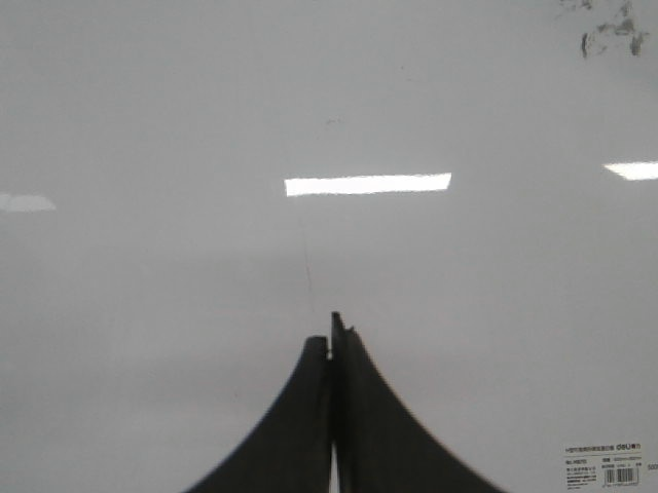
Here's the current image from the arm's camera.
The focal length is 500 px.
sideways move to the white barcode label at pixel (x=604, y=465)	Right 15.7 cm
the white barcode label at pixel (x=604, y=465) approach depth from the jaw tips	13.3 cm
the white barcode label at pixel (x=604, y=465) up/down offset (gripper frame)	Down 15.8 cm
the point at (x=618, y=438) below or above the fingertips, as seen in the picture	Below
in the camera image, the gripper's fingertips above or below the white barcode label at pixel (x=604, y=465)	Above
